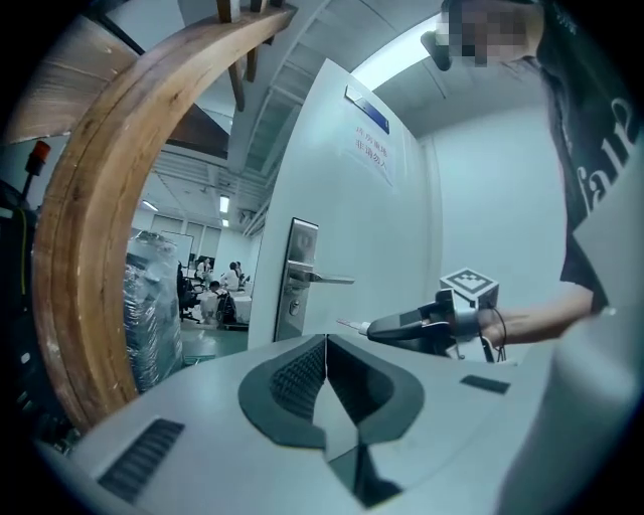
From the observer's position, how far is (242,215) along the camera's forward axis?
378.0 cm

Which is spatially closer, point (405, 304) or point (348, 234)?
point (348, 234)

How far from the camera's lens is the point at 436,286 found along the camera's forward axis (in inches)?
29.31

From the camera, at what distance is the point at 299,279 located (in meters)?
0.352

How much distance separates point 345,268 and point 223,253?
4074 mm

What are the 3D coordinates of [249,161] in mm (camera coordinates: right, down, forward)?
(-1172, -1529, 2013)

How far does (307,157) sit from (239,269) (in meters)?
3.979

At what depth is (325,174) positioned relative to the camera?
39.9cm

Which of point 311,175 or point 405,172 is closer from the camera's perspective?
point 311,175

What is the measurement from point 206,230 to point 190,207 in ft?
2.570

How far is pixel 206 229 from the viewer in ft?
11.639

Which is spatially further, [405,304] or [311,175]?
[405,304]

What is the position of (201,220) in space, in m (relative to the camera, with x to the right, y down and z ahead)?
(-3.340, -1.035, 3.454)

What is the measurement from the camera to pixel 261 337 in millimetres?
308

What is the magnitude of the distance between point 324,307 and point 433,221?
857mm

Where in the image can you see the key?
(351,325)

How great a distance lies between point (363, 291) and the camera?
1.590ft

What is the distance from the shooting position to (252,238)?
391.9 cm

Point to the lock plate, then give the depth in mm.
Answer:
(299,277), 351 mm
